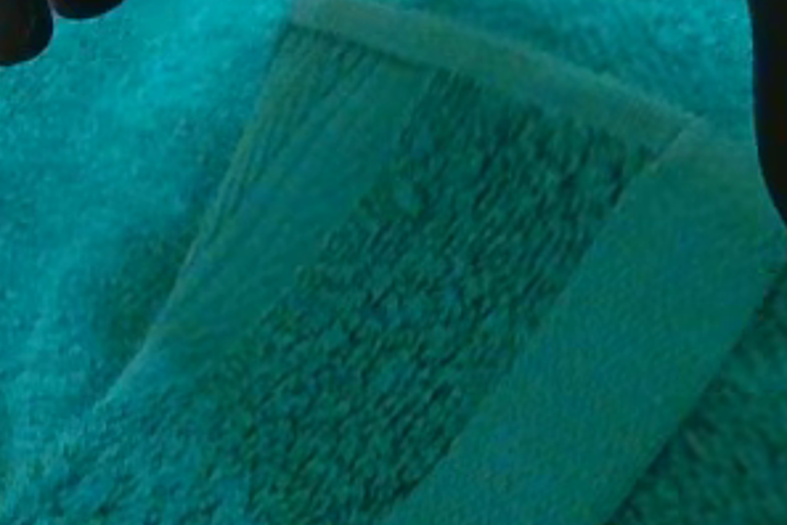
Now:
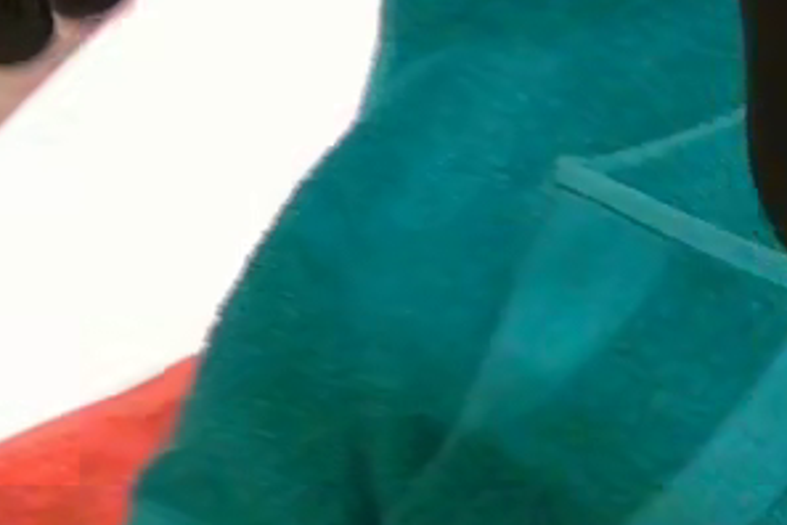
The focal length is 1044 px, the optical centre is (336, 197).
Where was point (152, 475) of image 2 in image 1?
out of view
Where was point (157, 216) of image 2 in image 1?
out of view
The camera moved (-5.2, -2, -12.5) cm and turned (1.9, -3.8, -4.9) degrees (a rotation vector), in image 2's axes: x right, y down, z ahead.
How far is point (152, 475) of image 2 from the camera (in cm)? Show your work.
In image 1: out of view, so can't triangulate
Depth by eye ≈ 30.0 cm
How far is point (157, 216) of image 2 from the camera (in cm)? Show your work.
In image 1: out of view, so can't triangulate
Depth by eye ≈ 46.7 cm
